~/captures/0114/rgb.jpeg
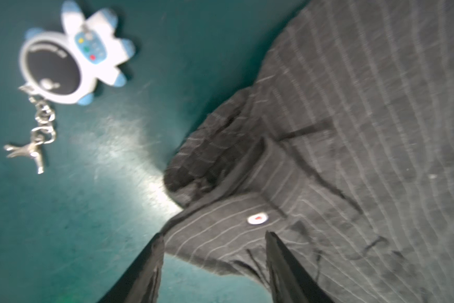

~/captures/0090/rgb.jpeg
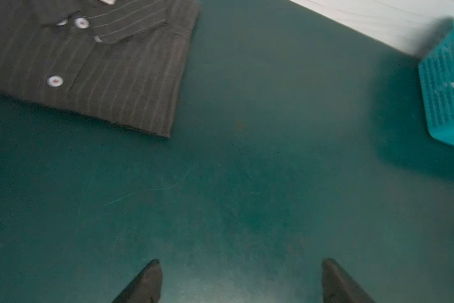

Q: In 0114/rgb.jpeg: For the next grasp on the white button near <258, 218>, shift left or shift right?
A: Right.
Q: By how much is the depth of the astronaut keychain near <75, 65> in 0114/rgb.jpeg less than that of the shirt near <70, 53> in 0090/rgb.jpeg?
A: 17.1 cm.
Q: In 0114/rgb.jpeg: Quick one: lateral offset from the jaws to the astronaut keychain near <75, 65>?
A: Left by 6.3 cm.
